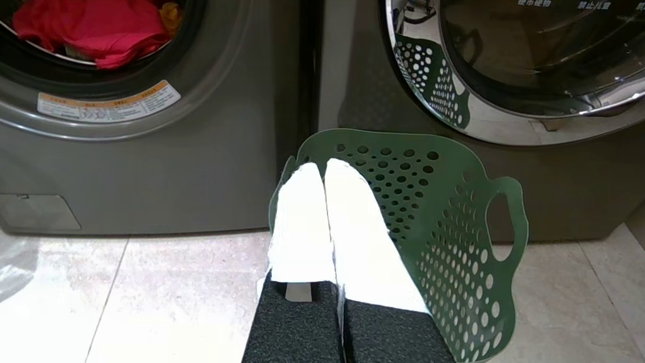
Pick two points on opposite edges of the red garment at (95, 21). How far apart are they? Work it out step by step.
Actual size ≈ 23.5 cm
Edges: (22, 39), (158, 7)
Size in pixels = √((158 − 22)² + (39 − 7)²) = 140 px
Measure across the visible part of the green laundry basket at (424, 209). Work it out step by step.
Actual size ≈ 34.7 cm
Edges: (345, 129), (512, 300)
Size in pixels = √((512 − 345)² + (300 − 129)²) = 239 px
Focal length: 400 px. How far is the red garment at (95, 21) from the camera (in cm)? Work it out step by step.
Depth = focal length × actual size ÷ size in pixels = 400 × 23.5 ÷ 140 = 67.1 cm
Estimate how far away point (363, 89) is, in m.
0.616
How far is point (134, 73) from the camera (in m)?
0.649
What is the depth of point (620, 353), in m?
0.717
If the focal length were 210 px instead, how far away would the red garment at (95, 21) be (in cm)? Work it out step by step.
Depth = focal length × actual size ÷ size in pixels = 210 × 23.5 ÷ 140 = 35.2 cm
